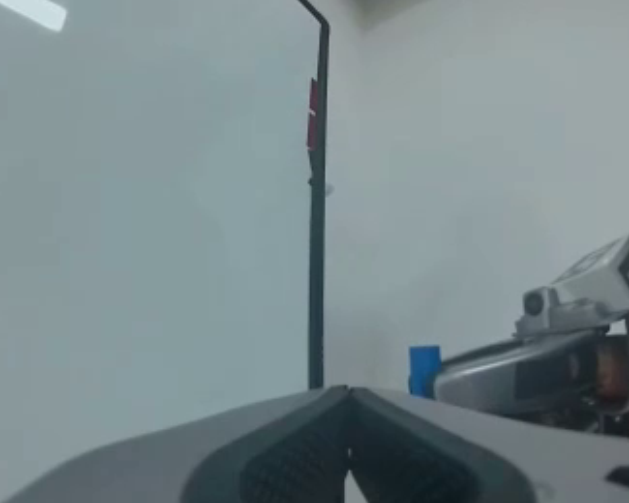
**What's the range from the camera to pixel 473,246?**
about 728 millimeters

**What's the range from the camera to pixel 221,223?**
about 257 millimeters

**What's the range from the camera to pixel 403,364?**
about 759 millimeters

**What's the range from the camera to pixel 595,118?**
about 577 millimeters

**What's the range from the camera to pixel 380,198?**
about 943 millimeters

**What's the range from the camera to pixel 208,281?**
about 240 millimeters

